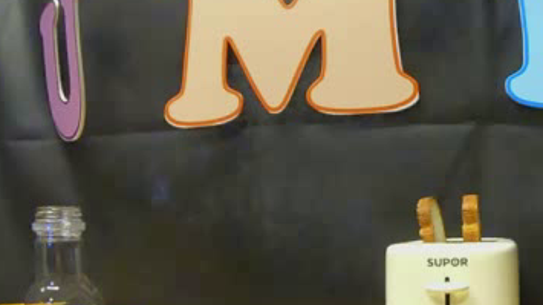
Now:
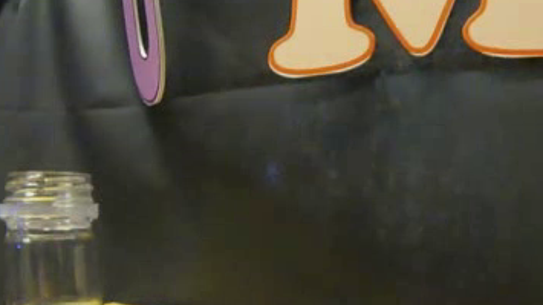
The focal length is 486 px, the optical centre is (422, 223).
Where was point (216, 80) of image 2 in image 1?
[122, 124]
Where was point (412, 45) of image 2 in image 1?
[269, 104]
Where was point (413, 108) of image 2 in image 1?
[270, 151]
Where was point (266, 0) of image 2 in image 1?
[162, 61]
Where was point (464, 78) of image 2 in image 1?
[307, 129]
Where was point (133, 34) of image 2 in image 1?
[54, 79]
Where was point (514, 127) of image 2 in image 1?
[340, 166]
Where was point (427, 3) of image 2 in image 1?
[282, 72]
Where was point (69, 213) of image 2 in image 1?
[76, 230]
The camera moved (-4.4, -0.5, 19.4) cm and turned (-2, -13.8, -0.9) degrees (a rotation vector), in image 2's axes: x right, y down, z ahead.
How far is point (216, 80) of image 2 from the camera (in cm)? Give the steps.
Match in image 1: (122, 124)
Lens distortion: too large to triangulate
Estimated depth ≈ 56.8 cm
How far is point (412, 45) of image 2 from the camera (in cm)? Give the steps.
Match in image 1: (269, 104)
Lens distortion: too large to triangulate
Estimated depth ≈ 49.1 cm
